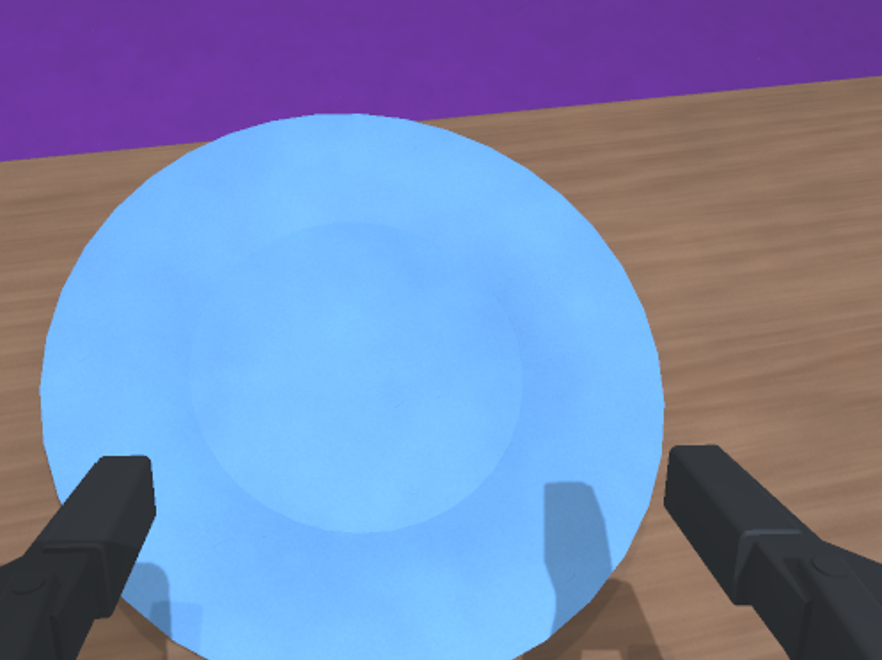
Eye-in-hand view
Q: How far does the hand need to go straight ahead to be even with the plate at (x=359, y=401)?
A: approximately 6.9 cm
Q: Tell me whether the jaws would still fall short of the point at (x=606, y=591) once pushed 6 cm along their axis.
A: nope
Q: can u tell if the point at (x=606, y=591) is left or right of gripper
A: right
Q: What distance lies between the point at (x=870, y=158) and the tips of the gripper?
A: approximately 25.2 cm
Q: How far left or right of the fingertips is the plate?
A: 1.0 cm left
